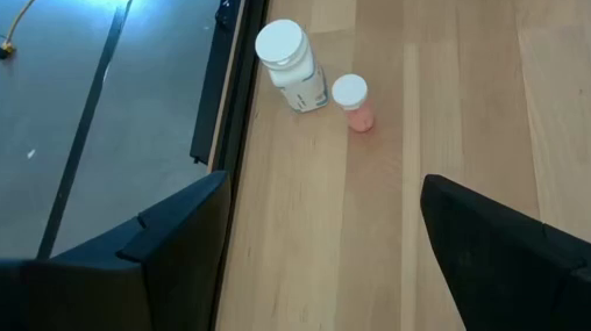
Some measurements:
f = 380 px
(1) To grasp the small white-capped bottle at (283, 45), what opening width is needed?
Options: 6.3 centimeters | 3.8 centimeters
Solution: 3.8 centimeters
(2) How far is the small white-capped bottle at (283, 45) located from the small pink bottle at (350, 86)?
Options: 11.9 centimeters | 6.0 centimeters | 45.6 centimeters | 23.3 centimeters
Solution: 6.0 centimeters
(3) What depth would a depth sensor at the camera report for the small pink bottle at (350, 86)?
Options: 165.9 centimeters | 28.1 centimeters | 50.8 centimeters | 91.9 centimeters
Solution: 28.1 centimeters
